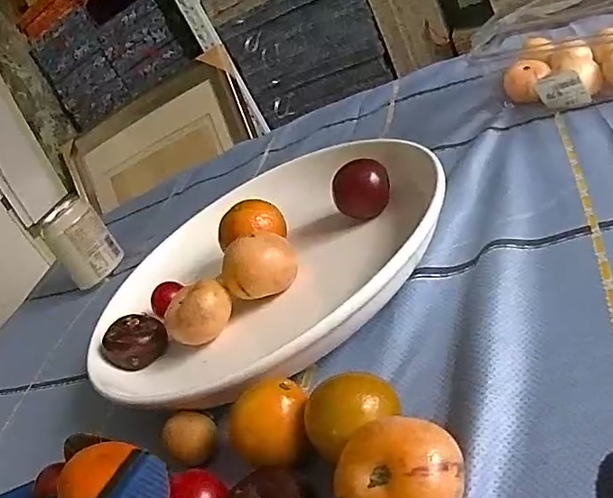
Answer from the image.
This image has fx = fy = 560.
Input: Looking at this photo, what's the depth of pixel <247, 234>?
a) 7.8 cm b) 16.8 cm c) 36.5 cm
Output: c
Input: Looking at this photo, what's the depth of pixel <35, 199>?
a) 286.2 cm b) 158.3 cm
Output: b
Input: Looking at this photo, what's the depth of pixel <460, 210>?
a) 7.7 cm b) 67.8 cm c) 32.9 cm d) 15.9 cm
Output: c
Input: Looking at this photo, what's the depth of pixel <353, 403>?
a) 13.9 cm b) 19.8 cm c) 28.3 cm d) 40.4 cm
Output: b
